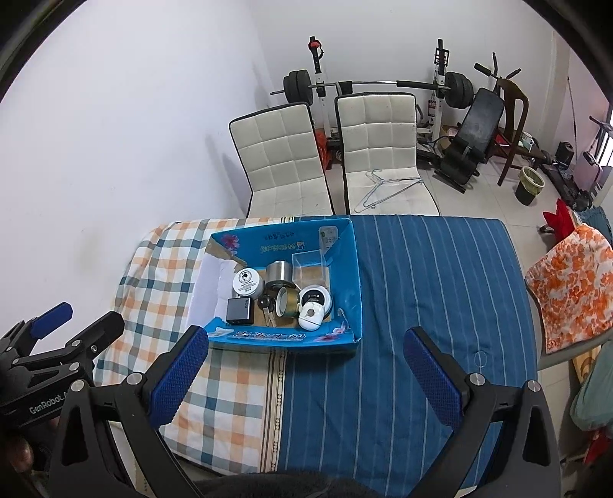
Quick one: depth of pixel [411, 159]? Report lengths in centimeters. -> 104.5 cm
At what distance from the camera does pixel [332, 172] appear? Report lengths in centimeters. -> 177.1 cm
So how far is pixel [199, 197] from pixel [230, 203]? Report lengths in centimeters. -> 29.7 cm
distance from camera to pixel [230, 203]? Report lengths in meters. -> 1.278 m
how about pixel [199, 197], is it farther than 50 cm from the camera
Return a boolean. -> true
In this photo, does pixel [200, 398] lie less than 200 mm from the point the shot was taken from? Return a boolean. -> false
